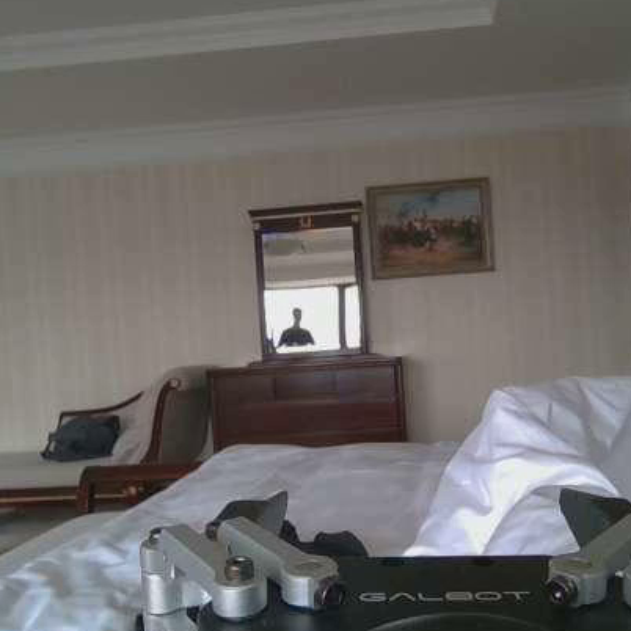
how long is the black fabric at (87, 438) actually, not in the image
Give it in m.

About 0.405 m

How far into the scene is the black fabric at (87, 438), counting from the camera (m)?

About 3.608 m

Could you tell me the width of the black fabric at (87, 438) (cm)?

About 25.8 cm

